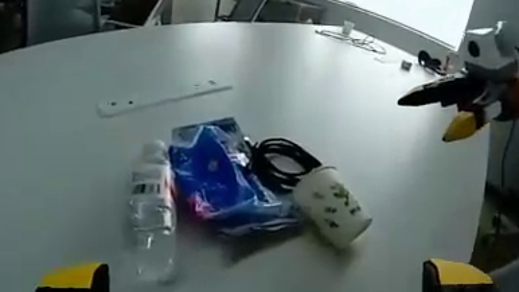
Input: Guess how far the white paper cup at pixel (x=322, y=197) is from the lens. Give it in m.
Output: It's about 0.308 metres away.
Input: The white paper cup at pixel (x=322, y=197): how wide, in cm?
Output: It's about 5.1 centimetres across.
